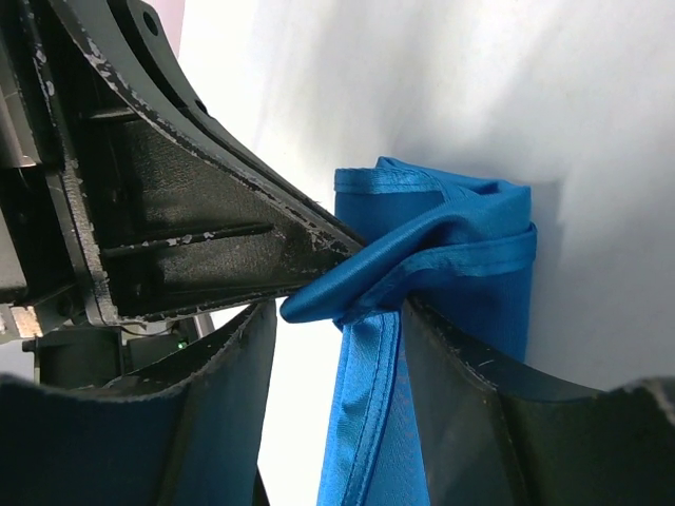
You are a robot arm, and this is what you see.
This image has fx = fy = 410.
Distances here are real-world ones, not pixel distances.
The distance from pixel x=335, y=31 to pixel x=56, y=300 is 7.1 in.
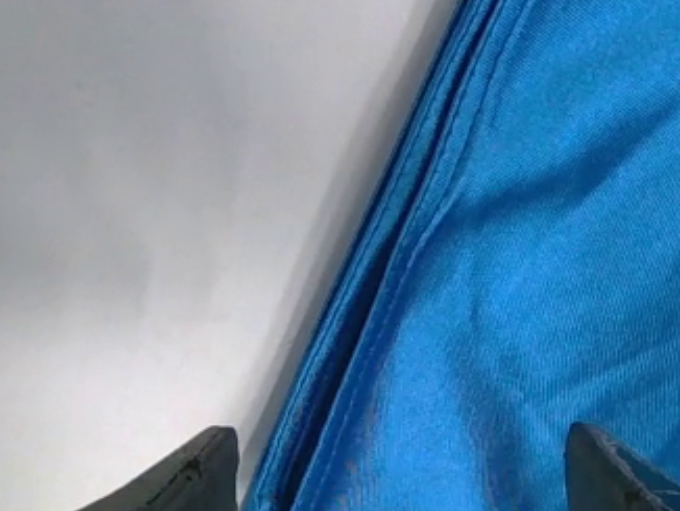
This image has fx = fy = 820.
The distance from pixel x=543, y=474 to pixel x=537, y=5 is 4.9 in.
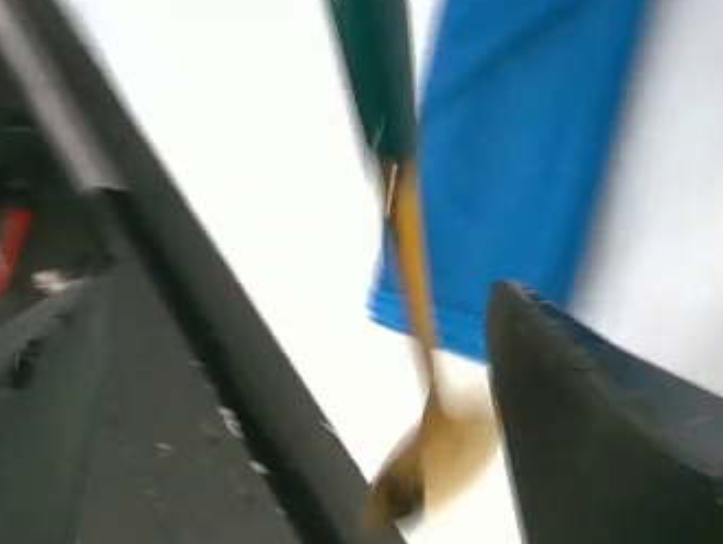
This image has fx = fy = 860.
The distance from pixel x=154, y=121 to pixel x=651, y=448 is 15.4 in.
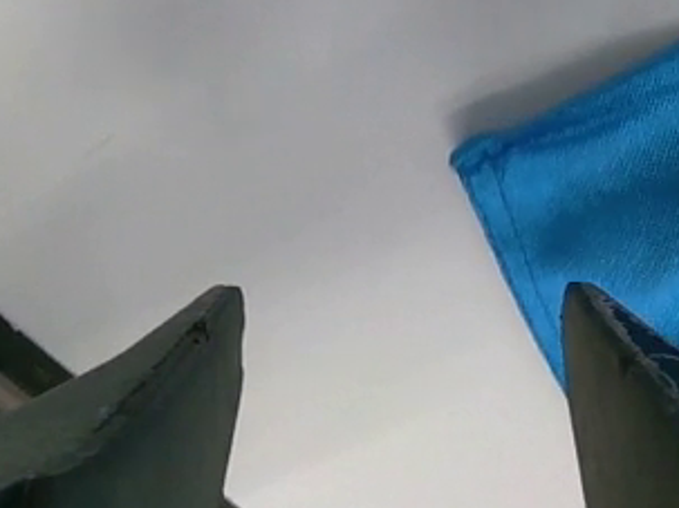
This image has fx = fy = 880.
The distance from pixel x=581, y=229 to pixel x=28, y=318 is 5.2 in.
